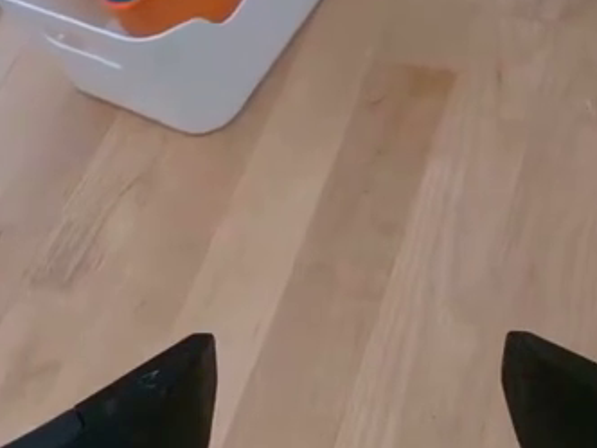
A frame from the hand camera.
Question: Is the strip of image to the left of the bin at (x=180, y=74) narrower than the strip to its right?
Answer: yes

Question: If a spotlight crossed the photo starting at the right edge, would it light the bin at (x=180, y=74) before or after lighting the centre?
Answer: after

